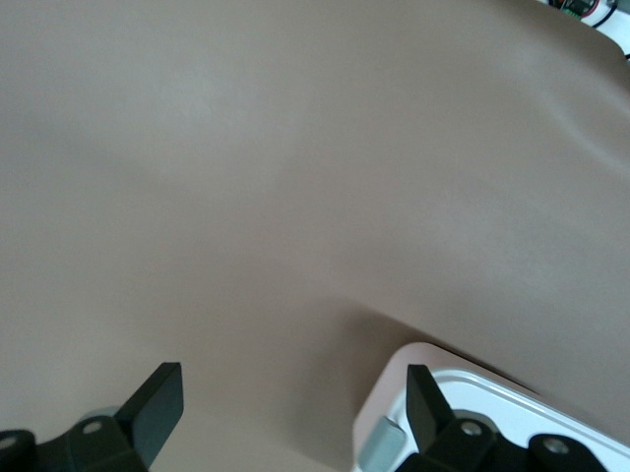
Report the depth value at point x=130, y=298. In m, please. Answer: Approximately 0.545 metres.
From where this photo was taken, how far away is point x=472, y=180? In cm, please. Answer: 52.3 centimetres, roughly.
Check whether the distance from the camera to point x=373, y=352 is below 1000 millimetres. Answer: Yes.
